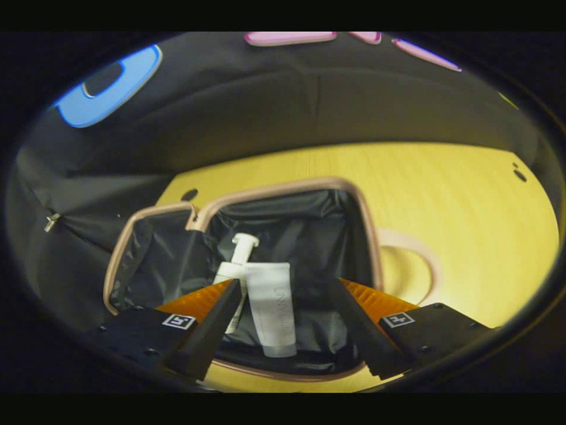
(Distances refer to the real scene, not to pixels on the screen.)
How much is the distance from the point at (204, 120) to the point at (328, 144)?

28.5cm

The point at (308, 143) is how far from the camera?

39.3cm

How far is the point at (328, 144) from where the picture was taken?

38.9cm

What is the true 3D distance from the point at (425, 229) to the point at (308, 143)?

32.8cm

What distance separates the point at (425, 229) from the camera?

22.1cm

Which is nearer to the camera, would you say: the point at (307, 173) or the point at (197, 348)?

the point at (197, 348)

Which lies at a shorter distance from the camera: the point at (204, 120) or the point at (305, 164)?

the point at (204, 120)

